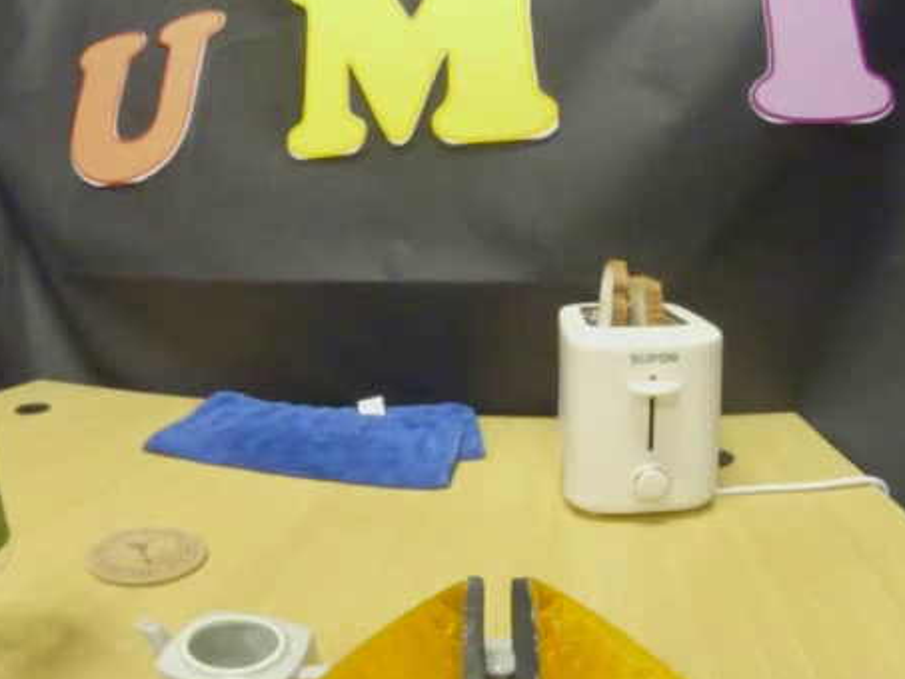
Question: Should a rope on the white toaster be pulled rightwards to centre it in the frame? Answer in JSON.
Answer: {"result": "no"}

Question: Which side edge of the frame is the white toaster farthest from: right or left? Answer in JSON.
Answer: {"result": "left"}

